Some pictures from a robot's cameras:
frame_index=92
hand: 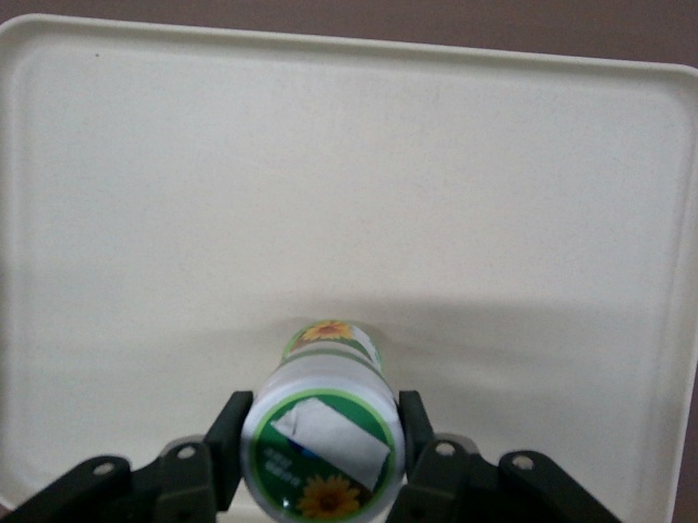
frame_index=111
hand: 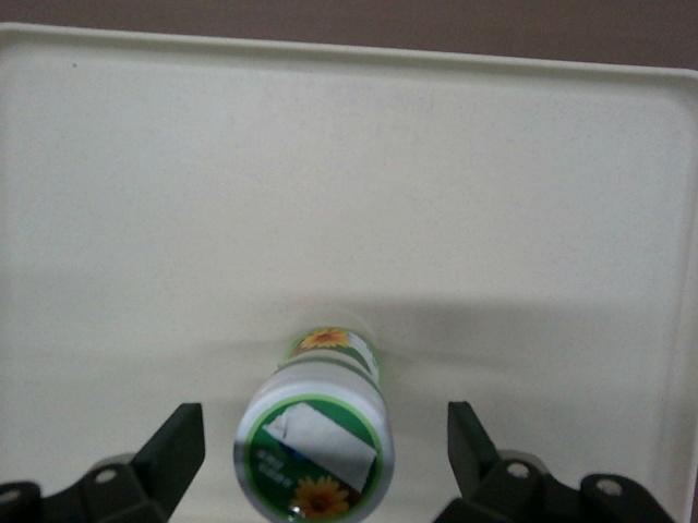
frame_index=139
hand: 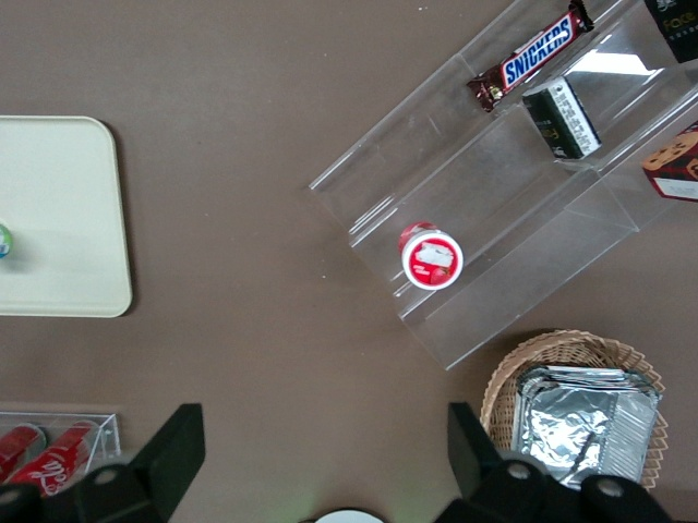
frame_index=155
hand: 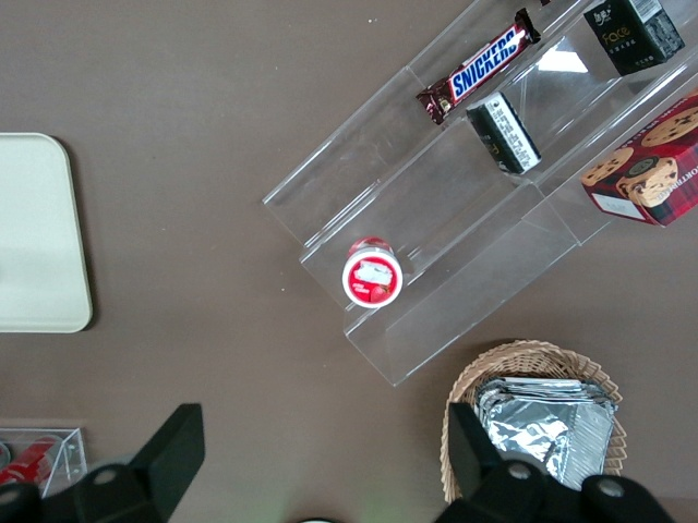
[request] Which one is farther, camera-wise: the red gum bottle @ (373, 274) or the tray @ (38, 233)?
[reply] The tray is the farther one.
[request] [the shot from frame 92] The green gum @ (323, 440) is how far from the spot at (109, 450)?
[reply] The distance is about 177 mm.
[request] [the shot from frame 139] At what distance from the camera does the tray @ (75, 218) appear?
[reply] Maybe 554 mm.
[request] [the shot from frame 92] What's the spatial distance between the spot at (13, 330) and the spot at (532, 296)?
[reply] roughly 287 mm
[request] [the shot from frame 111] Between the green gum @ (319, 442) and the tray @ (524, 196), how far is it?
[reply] 155 mm
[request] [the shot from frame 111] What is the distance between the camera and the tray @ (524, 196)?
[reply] Looks like 212 mm.
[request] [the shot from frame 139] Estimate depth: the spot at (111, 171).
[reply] Roughly 537 mm.
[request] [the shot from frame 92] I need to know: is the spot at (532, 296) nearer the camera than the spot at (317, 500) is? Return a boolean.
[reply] false
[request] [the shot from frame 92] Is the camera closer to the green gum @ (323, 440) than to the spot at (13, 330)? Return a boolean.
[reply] true
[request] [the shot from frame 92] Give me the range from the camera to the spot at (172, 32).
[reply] That's 212 mm.
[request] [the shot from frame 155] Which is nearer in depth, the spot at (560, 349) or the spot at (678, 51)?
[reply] Should be the spot at (678, 51).
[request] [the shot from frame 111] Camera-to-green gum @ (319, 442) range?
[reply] 132 mm or so.
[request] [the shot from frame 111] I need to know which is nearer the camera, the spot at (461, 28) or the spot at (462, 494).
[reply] Should be the spot at (462, 494).
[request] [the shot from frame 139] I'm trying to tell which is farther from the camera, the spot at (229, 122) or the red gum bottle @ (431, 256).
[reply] My answer is the spot at (229, 122).
